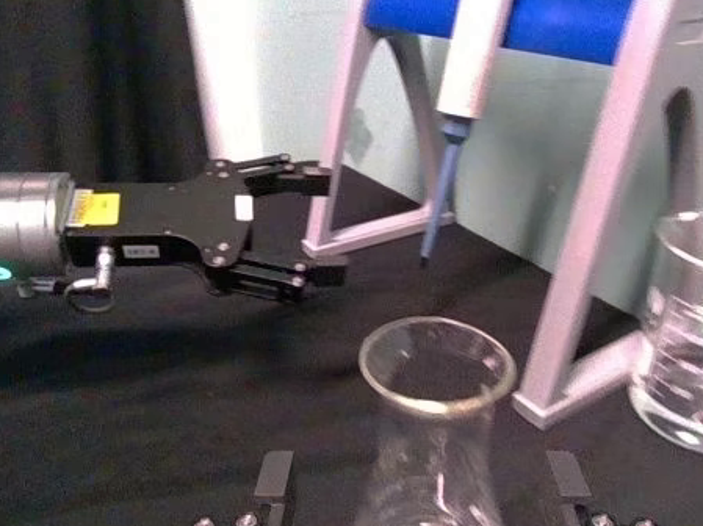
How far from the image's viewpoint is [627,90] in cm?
30.5

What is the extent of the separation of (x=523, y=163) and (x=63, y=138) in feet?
2.317

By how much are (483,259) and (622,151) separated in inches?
10.75

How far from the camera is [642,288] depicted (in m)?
0.466

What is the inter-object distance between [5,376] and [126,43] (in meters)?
0.674

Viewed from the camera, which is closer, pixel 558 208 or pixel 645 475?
pixel 645 475

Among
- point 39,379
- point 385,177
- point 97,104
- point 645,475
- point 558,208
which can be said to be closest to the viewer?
point 645,475

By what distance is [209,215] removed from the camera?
348 millimetres

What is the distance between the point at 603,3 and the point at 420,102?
266mm

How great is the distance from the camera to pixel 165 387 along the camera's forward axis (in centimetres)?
41.4

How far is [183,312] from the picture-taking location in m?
0.498

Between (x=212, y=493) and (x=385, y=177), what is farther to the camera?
(x=385, y=177)

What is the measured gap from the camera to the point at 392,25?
0.487m

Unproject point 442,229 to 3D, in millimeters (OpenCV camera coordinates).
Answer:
(95, -35, 640)

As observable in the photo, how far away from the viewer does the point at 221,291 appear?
0.341 meters

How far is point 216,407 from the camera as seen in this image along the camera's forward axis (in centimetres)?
39.4

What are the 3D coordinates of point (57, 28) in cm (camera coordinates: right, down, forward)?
(-40.9, -32.6, 88.7)

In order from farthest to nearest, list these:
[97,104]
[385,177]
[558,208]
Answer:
[97,104] > [385,177] > [558,208]

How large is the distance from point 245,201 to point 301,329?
14.4 centimetres

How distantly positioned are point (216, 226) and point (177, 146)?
0.748 m

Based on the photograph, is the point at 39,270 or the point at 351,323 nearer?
the point at 39,270

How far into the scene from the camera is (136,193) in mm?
353

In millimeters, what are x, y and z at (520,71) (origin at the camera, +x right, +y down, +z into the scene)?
(146, -165, 525)
